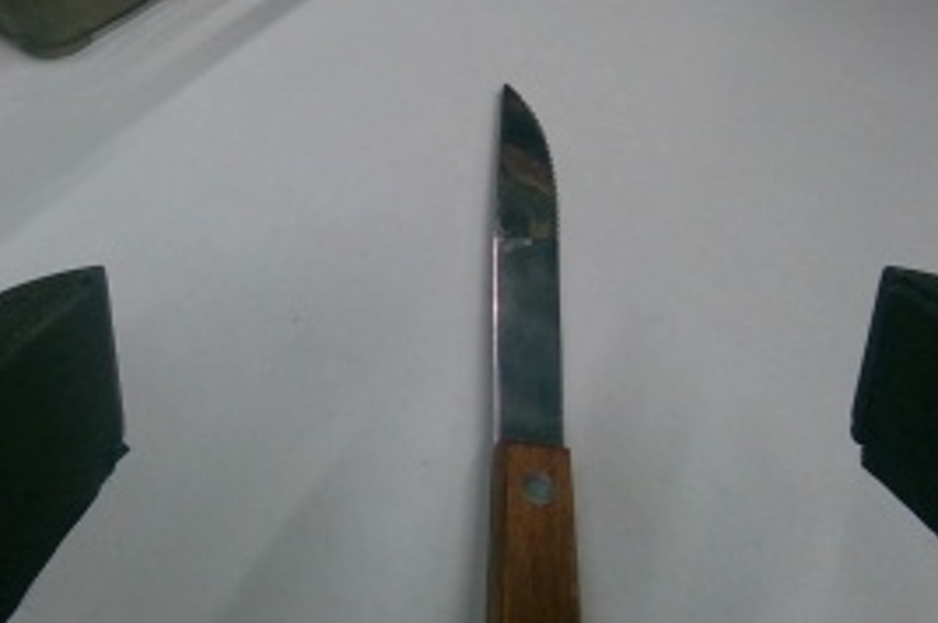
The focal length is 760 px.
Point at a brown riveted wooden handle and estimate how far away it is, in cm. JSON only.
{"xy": [533, 526], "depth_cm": 12.2}
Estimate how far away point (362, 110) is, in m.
0.20
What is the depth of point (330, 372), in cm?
14.8
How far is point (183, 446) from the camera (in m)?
0.14
